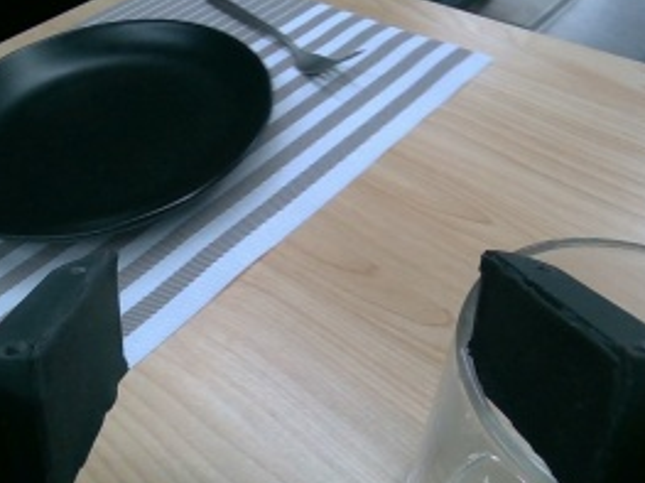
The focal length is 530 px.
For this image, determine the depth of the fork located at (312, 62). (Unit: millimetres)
377 mm
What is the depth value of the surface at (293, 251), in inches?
10.4 in
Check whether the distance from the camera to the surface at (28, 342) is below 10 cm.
yes
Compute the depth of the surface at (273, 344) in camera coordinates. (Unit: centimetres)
22.8 cm
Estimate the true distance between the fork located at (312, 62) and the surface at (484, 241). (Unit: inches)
7.3 in
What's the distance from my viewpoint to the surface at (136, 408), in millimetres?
207 mm
